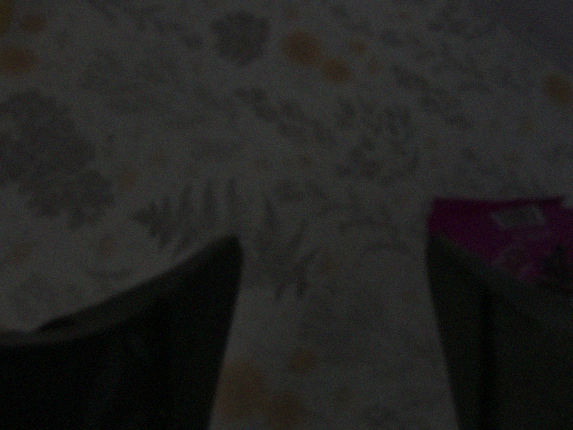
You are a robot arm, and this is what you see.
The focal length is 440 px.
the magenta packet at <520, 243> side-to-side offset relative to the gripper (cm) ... 15.2 to the right
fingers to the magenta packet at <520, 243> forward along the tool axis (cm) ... 11.2
